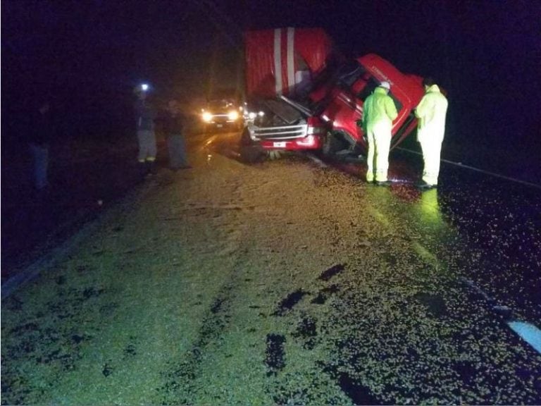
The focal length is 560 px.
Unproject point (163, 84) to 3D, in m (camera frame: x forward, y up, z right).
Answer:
(54.78, 11.58, -10.42)

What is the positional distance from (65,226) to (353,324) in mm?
5270

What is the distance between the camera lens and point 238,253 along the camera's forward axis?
6.58 metres

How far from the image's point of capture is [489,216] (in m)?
8.10

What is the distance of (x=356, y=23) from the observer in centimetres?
3966

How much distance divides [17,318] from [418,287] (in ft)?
12.0

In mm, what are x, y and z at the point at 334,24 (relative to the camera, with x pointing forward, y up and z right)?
(40250, 12805, 4572)

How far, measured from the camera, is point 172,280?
5.68 metres

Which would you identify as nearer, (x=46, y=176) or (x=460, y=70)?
(x=46, y=176)

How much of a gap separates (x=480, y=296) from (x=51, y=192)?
873cm

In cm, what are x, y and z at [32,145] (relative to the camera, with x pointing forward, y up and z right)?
(1080, 111, -459)

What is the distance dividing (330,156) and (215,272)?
9.51 metres

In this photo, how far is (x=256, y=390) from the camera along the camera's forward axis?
3.63 meters

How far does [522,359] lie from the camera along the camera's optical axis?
3.91m

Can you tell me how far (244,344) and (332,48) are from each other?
1249cm

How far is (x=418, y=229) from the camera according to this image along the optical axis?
291 inches

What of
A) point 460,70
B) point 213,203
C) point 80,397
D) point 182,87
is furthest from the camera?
point 182,87

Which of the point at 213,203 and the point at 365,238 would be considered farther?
the point at 213,203

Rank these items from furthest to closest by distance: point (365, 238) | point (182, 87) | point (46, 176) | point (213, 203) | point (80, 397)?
point (182, 87), point (46, 176), point (213, 203), point (365, 238), point (80, 397)

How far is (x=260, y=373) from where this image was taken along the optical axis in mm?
3830

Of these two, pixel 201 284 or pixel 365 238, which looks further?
pixel 365 238

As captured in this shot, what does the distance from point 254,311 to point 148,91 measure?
387 inches

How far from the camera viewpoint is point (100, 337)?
4480 mm
